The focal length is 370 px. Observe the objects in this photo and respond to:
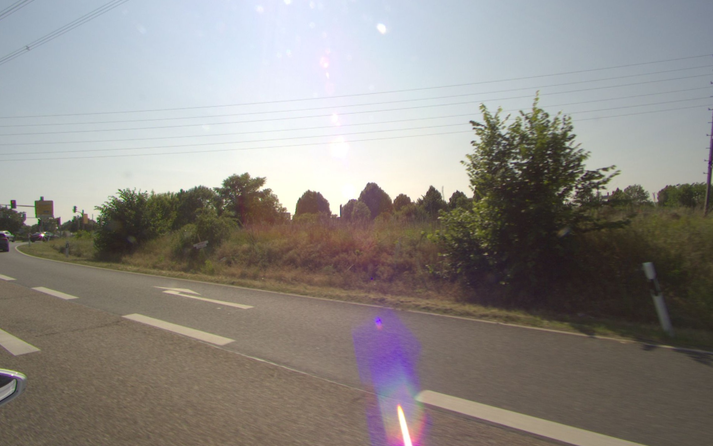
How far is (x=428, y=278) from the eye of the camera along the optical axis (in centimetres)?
1032

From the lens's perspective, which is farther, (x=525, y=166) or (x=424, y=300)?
(x=424, y=300)

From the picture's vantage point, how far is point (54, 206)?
63579mm

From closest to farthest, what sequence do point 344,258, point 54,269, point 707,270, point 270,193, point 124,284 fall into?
point 707,270 → point 124,284 → point 344,258 → point 54,269 → point 270,193

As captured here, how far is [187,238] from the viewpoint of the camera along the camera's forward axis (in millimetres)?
19184

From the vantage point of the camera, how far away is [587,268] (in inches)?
319

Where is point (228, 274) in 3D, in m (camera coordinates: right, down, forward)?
(-4.98, 1.91, 14.57)

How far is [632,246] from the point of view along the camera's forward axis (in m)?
8.90

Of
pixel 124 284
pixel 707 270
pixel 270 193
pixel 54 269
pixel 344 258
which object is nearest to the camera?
pixel 707 270

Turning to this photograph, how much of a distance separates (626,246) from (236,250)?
14.2 meters

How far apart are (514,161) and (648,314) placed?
4.26 meters

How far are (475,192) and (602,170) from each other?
290 centimetres

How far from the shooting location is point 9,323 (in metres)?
6.23

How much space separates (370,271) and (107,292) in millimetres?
7019

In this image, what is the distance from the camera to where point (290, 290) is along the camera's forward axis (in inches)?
383

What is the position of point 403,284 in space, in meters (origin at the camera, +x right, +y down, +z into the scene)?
(1.26, 1.62, 10.18)

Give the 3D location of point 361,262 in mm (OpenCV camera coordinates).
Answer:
(147, 1260, 12289)

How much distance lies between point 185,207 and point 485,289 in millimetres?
63661

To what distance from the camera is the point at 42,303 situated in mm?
8069

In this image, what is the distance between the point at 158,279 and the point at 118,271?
375 cm

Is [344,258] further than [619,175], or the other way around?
[344,258]

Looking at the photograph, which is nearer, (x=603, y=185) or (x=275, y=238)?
(x=603, y=185)

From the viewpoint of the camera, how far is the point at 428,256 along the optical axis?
11415mm
